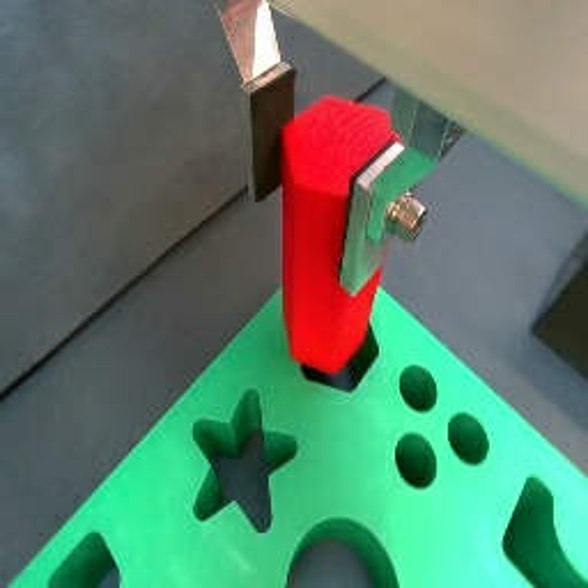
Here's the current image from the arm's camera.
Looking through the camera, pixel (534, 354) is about 26.9 cm away.
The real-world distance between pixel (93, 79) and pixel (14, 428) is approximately 19.1 cm.
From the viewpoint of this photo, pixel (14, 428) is 23.8 cm away.
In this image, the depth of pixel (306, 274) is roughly 14.8 cm.
